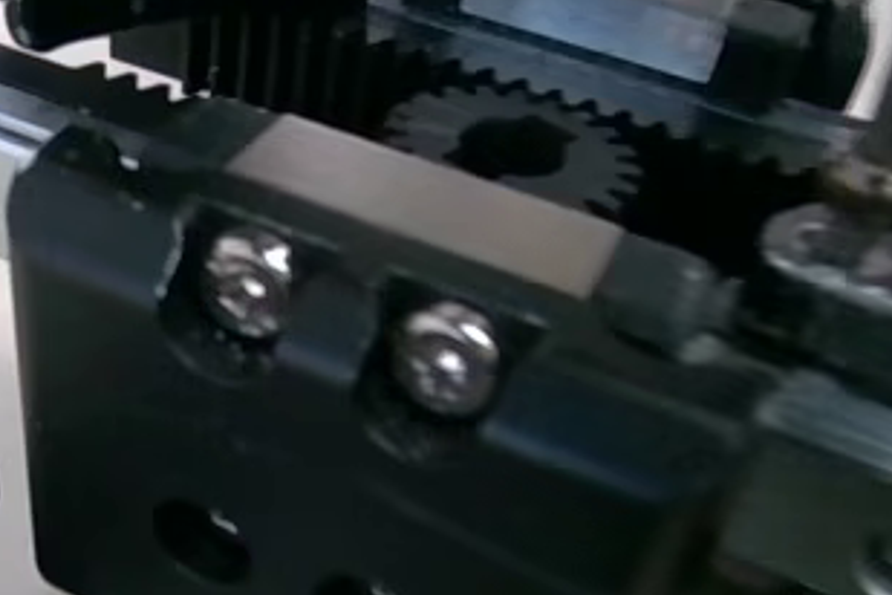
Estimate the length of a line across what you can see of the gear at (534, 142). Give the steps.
True size ≈ 1.6 cm
Opposite edges: (407, 100), (640, 178)
Size in pixels = sqrt((640 - 407)^2 + (178 - 100)^2) = 246 px
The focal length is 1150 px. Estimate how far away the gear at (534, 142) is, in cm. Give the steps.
Distance = focal length * true size / size in pixels = 1150 * 1.6 / 246 = 7.5 cm
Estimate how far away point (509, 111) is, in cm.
7.6
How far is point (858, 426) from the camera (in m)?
0.06
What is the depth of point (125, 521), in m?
0.07
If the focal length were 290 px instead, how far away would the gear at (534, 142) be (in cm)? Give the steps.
Distance = focal length * true size / size in pixels = 290 * 1.6 / 246 = 1.9 cm
